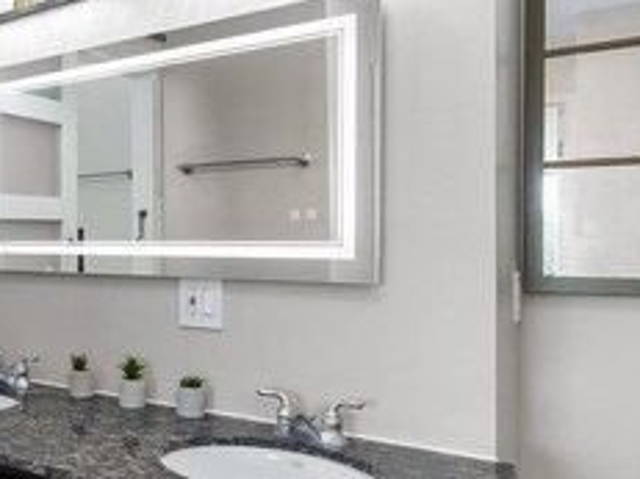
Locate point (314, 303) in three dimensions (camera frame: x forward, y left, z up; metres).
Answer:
(1.74, 0.03, -0.14)

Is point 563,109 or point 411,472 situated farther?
point 563,109

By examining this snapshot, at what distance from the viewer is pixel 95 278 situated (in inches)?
77.9

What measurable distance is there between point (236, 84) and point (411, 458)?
93 centimetres

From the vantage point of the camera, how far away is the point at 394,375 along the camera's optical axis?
166 cm

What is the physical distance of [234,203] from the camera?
1.82m

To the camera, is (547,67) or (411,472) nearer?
(411,472)

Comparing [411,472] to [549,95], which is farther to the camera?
[549,95]

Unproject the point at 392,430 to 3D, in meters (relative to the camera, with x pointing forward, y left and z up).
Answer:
(1.65, -0.13, -0.40)

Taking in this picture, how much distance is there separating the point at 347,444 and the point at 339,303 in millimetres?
303

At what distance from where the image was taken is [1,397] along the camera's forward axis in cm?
194

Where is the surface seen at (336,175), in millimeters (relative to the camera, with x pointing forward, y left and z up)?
(1722, -17, 138)

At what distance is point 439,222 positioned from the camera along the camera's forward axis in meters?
1.64

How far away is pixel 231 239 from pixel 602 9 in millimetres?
953

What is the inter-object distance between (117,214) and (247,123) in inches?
17.2

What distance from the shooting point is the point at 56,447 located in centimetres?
143

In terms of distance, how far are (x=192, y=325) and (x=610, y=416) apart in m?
0.94

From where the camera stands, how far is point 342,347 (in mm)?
1705

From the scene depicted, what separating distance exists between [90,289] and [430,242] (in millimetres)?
910

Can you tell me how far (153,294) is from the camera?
1.90 m

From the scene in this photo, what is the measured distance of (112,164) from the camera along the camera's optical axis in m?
1.97
